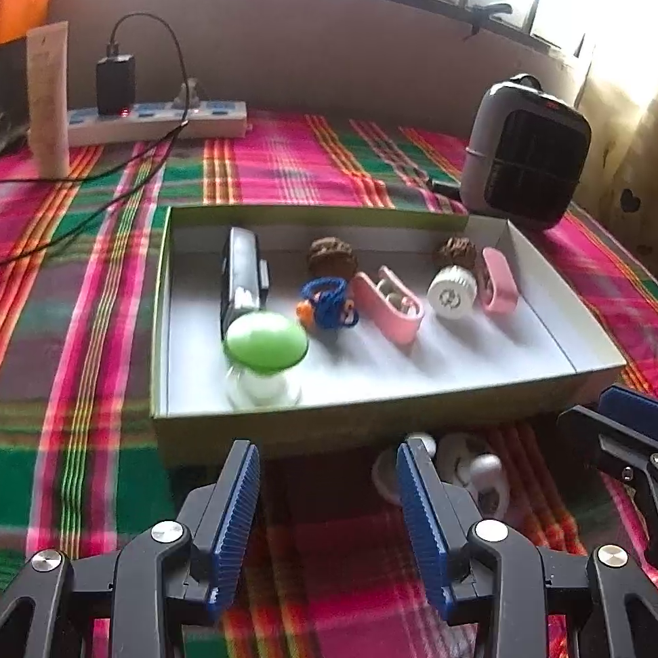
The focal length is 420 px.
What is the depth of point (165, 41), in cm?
44.7
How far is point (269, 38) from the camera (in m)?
0.48
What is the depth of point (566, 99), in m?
0.61
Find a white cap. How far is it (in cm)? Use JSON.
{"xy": [451, 291], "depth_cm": 23.2}
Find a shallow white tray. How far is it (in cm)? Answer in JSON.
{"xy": [565, 318], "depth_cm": 24.1}
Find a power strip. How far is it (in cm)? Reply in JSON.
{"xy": [158, 118], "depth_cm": 37.2}
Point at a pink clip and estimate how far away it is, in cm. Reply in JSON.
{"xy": [389, 305], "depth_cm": 21.5}
